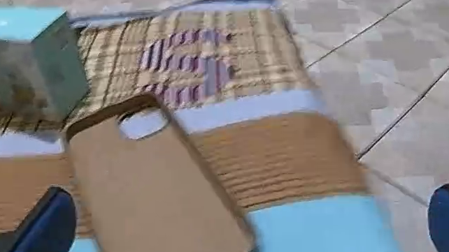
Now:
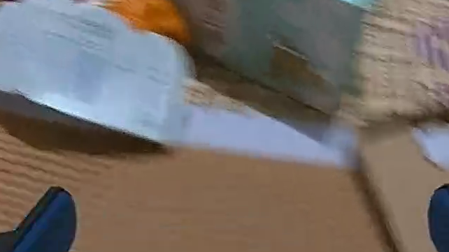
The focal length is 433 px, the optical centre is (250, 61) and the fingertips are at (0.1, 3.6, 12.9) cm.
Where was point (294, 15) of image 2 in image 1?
[9, 61]
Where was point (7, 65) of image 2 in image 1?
out of view
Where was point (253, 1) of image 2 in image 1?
out of view
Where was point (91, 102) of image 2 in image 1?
out of view
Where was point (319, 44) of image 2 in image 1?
[27, 75]
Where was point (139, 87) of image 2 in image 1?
out of view
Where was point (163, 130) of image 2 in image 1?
out of view
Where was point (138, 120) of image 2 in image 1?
out of view
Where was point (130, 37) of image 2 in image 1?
out of view
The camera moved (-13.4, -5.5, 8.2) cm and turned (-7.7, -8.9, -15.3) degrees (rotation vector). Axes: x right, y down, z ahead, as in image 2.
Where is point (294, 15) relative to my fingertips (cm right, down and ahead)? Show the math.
In image 1: (9, 61)
Lens distortion: too large to triangulate
Estimated depth ~ 20.0 cm
Right of the camera = (x - centre x) * depth / focal length = (294 - 250) * 20.0 / 433 = 2.0 cm
Down from the camera = (y - centre y) * depth / focal length = (15 - 61) * 20.0 / 433 = -2.1 cm
Offset = (right, down, depth) - fingertips = (2.0, -2.1, 20.0) - (0.1, 3.6, 12.9) = (1.9, -5.7, 7.1) cm
If I closed now, would that point be between the fingertips? no
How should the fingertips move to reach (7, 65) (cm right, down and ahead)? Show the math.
In image 1: out of view, so can't triangulate
Estimated depth ~ 19.2 cm
Right of the camera ~ -12.2 cm
Down from the camera ~ 0.2 cm
Offset = (right, down, depth) - fingertips = (-12.2, 0.2, 19.2) - (0.1, 3.6, 12.9) = (-12.3, -3.4, 6.3) cm
If I closed now, would that point be between the fingertips? no
